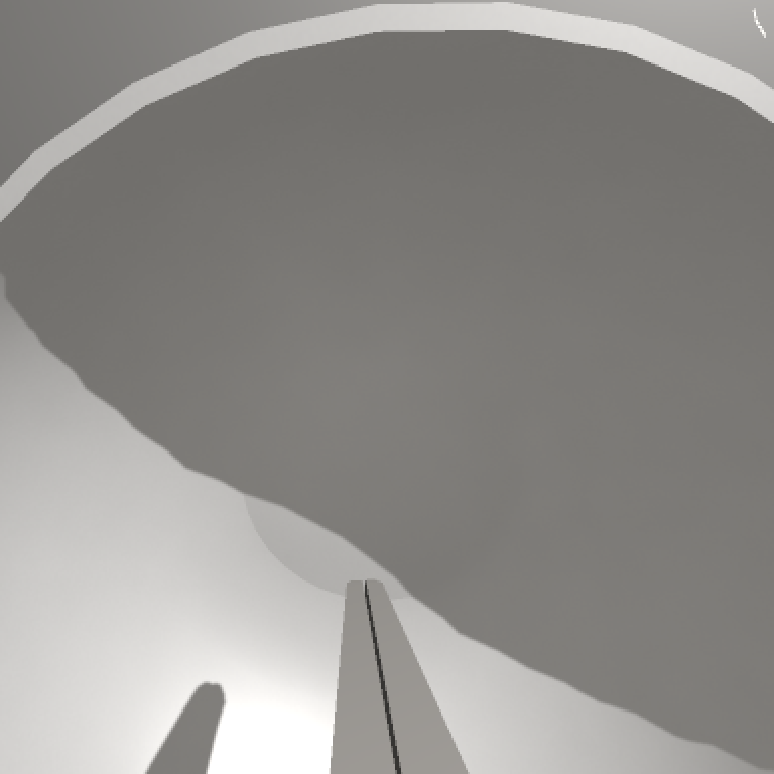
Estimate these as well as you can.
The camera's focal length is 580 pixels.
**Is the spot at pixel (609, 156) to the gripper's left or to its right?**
Right

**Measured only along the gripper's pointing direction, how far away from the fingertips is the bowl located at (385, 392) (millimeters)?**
47mm

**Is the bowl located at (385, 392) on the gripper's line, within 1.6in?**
Yep

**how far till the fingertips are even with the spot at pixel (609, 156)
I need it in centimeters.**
1.0cm

